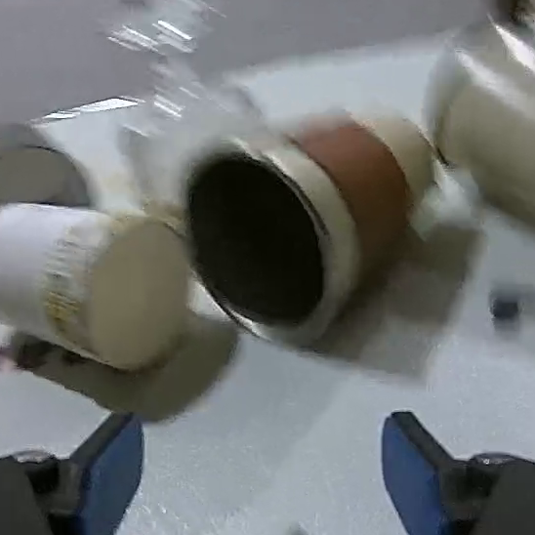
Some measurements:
Question: To pick up the brown-sleeved cup at (281,231), how wide is it across, in mm? Format: JSON
Answer: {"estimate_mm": 96}

Question: How far does the brown-sleeved cup at (281,231) sit from the white cup at (97,284), in mm? Format: JSON
Answer: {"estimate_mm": 76}

